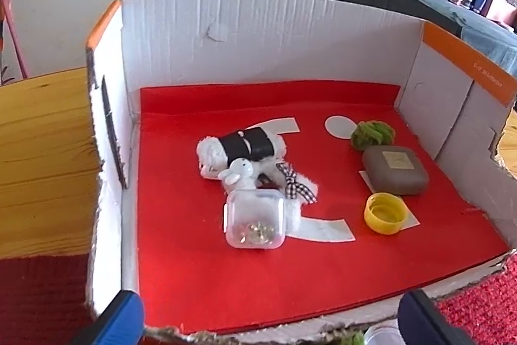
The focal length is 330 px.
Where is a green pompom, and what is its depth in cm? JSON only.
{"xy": [371, 134], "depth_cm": 26.1}
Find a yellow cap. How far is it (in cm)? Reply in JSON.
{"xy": [387, 210], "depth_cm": 22.9}
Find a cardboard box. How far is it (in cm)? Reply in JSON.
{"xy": [270, 36], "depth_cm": 25.8}
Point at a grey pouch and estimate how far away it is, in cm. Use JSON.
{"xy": [396, 177], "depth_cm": 23.5}
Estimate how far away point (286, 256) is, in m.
0.195
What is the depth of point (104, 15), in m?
0.162
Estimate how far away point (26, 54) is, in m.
0.969
